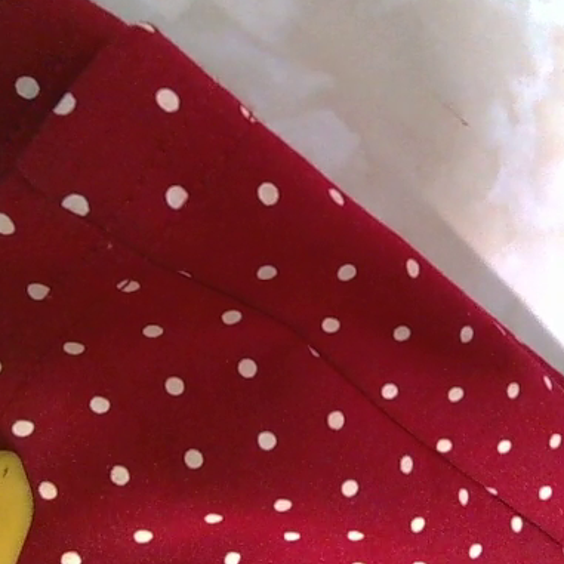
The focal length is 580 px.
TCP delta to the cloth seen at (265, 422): left: 0.9 cm, then up: 0.1 cm, then forward: 1.4 cm
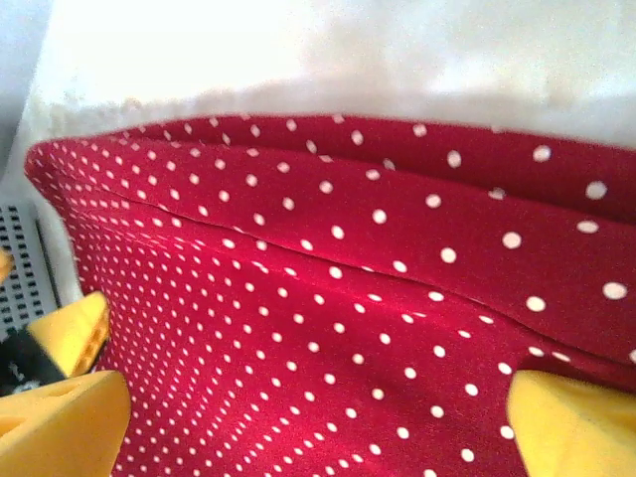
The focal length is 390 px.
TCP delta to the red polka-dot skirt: right: 0.4 cm, then up: 0.3 cm, then forward: 4.0 cm
